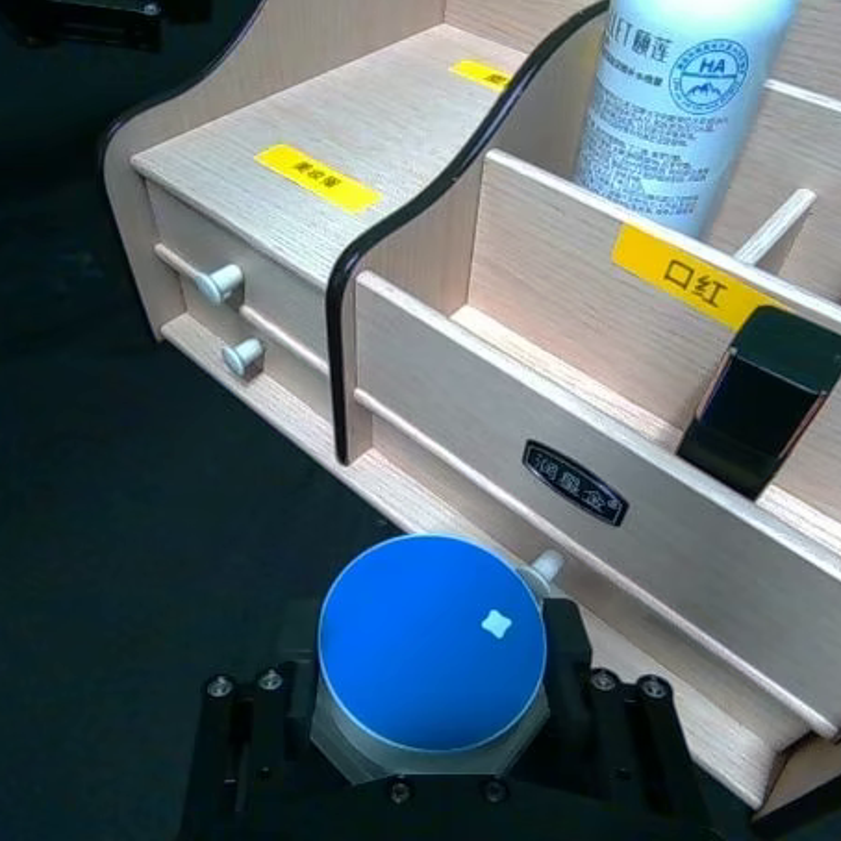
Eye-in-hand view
For the black lipstick-like tube versus the small blue-lidded jar, the deeper object is the small blue-lidded jar.
The black lipstick-like tube has a width of 1.8 centimeters.
At full length, the black lipstick-like tube measures close to 3.8 centimeters.
Taking depth into account, the black lipstick-like tube at pixel (767, 402) and the small blue-lidded jar at pixel (434, 643) are 8.6 centimeters apart.
